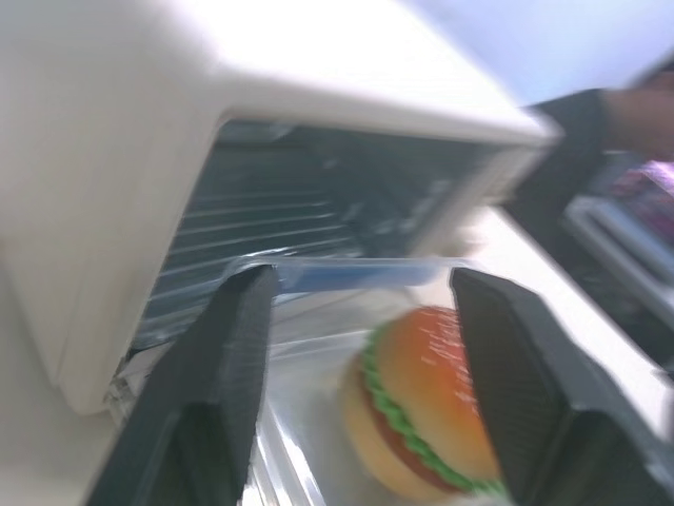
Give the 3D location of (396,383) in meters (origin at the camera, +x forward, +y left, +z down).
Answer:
(0.205, -0.029, 0.064)

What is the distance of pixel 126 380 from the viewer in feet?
0.590

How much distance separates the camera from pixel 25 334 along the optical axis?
0.596ft

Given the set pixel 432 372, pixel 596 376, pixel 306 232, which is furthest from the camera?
pixel 306 232

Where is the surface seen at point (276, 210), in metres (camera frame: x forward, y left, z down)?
(0.310, 0.045, -0.033)

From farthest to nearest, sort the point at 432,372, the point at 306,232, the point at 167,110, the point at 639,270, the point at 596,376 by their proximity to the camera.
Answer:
the point at 639,270 → the point at 306,232 → the point at 432,372 → the point at 167,110 → the point at 596,376

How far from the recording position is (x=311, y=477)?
8.06 inches

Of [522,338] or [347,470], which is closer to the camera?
[522,338]

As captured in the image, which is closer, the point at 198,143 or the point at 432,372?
the point at 198,143

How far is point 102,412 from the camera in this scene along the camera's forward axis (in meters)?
0.176

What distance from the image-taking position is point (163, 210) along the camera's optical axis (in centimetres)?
10.7

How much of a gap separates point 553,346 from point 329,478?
0.176 metres

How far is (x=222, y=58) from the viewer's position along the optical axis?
0.097 metres

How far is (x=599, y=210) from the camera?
93.3 centimetres

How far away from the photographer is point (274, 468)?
20.1cm

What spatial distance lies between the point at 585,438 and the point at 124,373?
17.4cm

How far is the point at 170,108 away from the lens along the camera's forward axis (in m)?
0.098

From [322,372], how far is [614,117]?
0.919 meters

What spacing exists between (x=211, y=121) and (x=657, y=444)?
0.105 meters

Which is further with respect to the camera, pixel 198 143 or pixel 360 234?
pixel 360 234

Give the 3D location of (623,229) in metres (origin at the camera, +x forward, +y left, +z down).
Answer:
(0.923, -0.646, -0.057)

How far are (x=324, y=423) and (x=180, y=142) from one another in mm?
179
